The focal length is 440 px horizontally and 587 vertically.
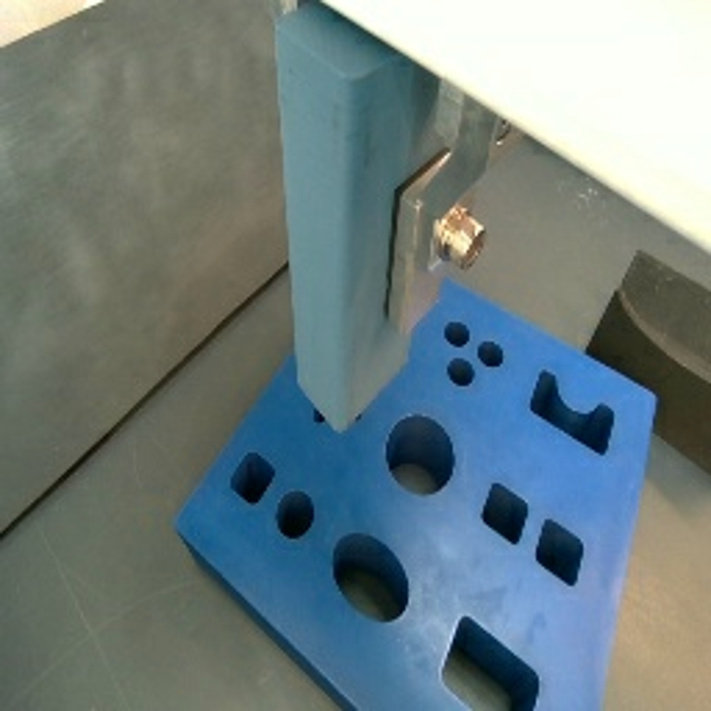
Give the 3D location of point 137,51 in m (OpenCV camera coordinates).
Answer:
(-0.169, -0.186, 0.347)

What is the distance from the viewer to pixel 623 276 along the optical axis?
0.422 m

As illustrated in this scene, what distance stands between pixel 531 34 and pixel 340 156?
45 millimetres

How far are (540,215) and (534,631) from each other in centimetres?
34.6

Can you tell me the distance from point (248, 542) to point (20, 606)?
0.165m

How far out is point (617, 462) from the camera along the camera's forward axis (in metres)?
0.271

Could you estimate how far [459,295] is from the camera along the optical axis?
340 millimetres

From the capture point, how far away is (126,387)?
0.342 m

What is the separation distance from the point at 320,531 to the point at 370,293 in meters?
0.152

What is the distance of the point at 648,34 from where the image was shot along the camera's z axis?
65mm

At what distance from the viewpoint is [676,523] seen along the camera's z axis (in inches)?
12.00

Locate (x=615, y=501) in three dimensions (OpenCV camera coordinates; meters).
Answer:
(0.161, 0.065, 0.260)

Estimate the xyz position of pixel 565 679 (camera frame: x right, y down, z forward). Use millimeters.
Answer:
(109, 120, 215)

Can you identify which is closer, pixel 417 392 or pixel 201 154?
pixel 417 392

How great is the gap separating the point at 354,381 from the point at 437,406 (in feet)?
0.501

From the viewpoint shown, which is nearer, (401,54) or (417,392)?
(401,54)

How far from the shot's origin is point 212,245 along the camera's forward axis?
1.246 feet

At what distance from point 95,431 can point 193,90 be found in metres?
0.227

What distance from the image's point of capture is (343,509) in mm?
259

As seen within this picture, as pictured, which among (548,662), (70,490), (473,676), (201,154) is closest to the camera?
(548,662)

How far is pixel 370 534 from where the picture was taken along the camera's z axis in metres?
0.251

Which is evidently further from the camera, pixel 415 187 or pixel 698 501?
pixel 698 501

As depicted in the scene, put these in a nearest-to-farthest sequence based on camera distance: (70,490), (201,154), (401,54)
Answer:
(401,54), (70,490), (201,154)
